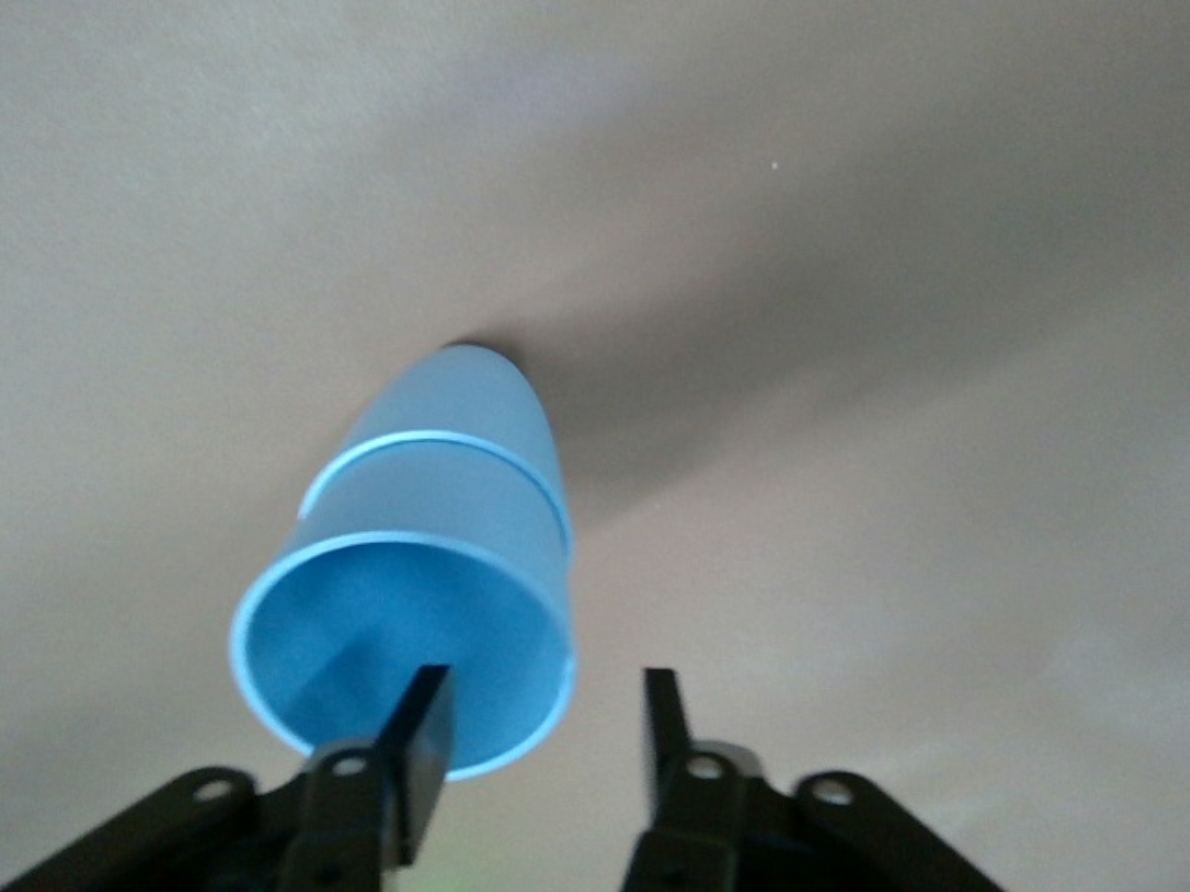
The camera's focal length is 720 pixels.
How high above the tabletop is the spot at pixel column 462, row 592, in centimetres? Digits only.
10.7
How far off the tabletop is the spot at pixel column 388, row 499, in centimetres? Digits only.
14.3
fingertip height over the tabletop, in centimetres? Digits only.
16.3
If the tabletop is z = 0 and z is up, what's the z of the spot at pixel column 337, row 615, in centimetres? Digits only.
12.7
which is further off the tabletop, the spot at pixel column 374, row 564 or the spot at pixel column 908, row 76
spot at pixel column 374, row 564
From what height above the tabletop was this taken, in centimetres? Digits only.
27.9
